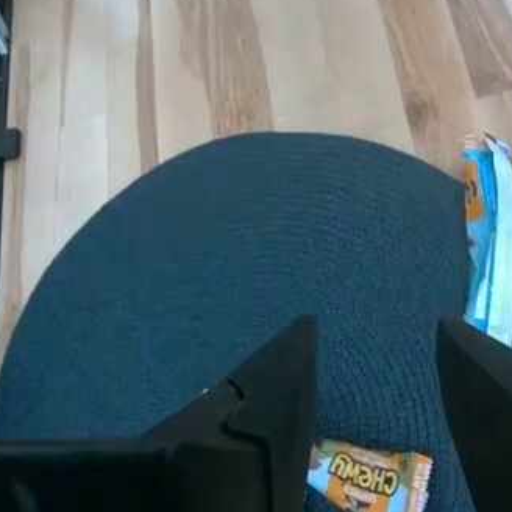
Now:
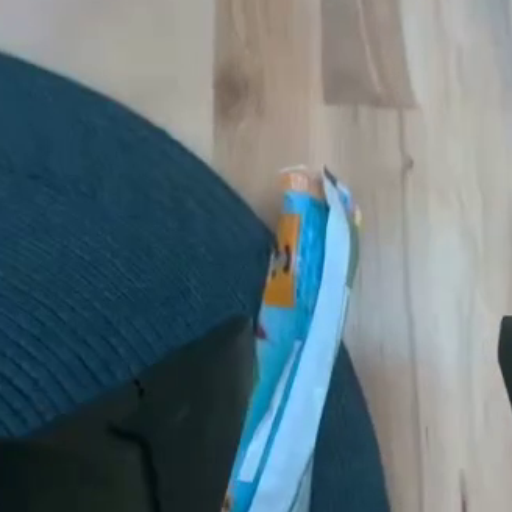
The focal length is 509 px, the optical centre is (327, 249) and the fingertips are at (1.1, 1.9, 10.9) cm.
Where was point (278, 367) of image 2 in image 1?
[484, 254]
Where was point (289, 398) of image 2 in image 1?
[494, 265]
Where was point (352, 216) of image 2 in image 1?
out of view
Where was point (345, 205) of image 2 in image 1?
[506, 153]
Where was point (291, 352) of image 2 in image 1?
[489, 241]
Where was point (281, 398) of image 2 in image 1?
[490, 267]
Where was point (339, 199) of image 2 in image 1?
[500, 149]
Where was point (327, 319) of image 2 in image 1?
[507, 215]
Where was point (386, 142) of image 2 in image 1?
out of view
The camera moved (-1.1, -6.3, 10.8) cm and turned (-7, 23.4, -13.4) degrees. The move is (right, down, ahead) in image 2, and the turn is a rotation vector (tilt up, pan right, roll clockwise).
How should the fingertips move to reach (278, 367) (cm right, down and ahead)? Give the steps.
Match in image 1: (484, 254)
Lens distortion: small
With the camera's turn undone = (484, 254) rotated by (7, -23.4, 13.4) degrees = (275, 203)
Shift in y = 203 - 367 = -164 px
Pixels from centre = 203 - 249 = -46 px
Depth = (focal length * move down - pixels from centre * move ahead) / shift = (509 * (-6.3) - (-46) * 10.8) / (-164) = (-3206.7 - (-496.8)) / (-164) = -2709.9 / (-164) = 16.5 cm
Right of the camera = (x - centre x) * depth / focal length = (278 - 327) * 16.5 / 509 = -1.6 cm
Down from the camera = (y - centre y) * depth / focal length = (367 - 249) * 16.5 / 509 = 3.8 cm
From the fingertips = (right, down, depth) - fingertips = (-1.6, 3.8, 16.5) - (1.1, 1.9, 10.9) = (-2.7, 1.9, 5.6) cm
Between the fingers? no
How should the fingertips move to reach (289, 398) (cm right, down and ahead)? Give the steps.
Match in image 1: (494, 265)
Lens distortion: small
With the camera's turn undone = (494, 265) rotated by (7, -23.4, 13.4) degrees = (281, 216)
Shift in y = 216 - 398 = -182 px
Pixels from centre = 216 - 249 = -33 px
Depth = (focal length * move down - pixels from centre * move ahead) / shift = (509 * (-6.3) - (-33) * 10.8) / (-182) = (-3206.7 - (-356.4)) / (-182) = -2850.3 / (-182) = 15.7 cm
Right of the camera = (x - centre x) * depth / focal length = (289 - 327) * 15.7 / 509 = -1.2 cm
Down from the camera = (y - centre y) * depth / focal length = (398 - 249) * 15.7 / 509 = 4.6 cm
From the fingertips = (right, down, depth) - fingertips = (-1.2, 4.6, 15.7) - (1.1, 1.9, 10.9) = (-2.3, 2.7, 4.8) cm
Between the fingers? no
